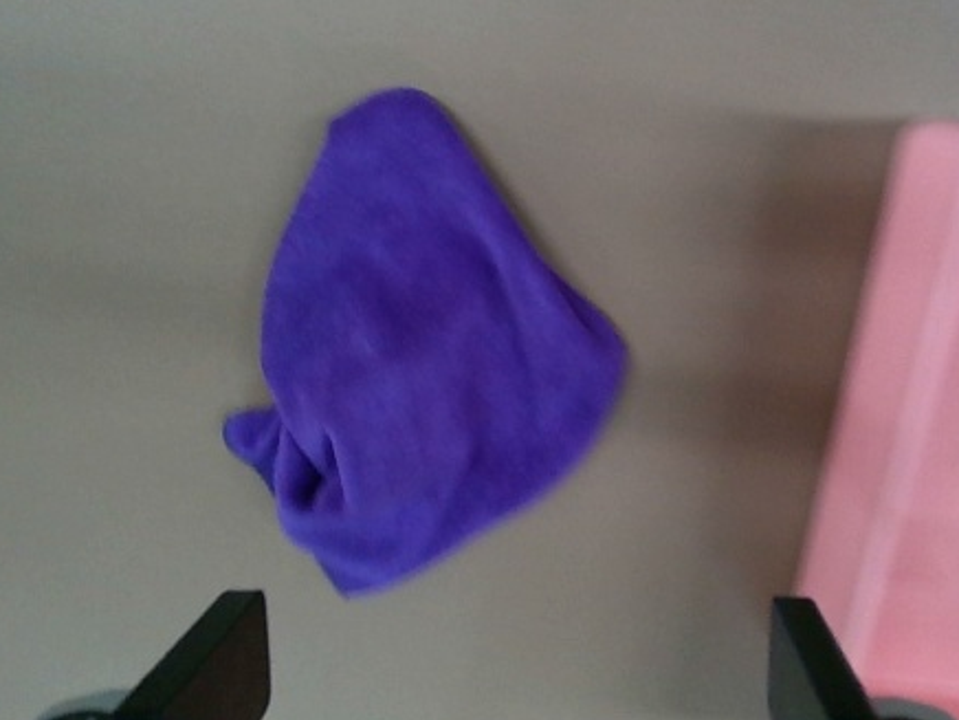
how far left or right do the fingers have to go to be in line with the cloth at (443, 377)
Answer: That's 5.0 centimeters to the left.
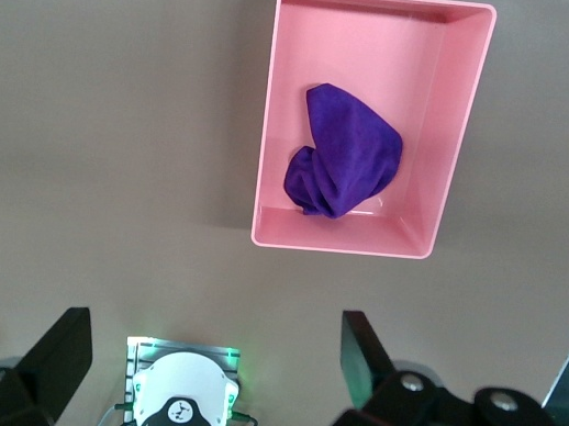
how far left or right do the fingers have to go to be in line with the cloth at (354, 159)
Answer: That's 15.4 centimeters to the right.
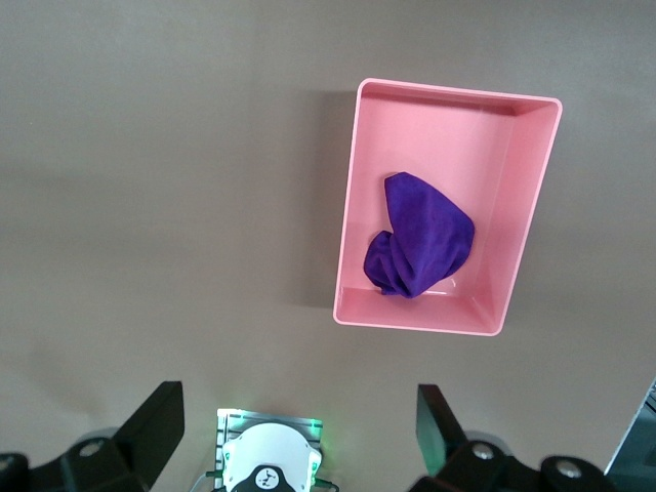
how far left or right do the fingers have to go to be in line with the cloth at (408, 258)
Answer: That's 12.5 centimeters to the right.
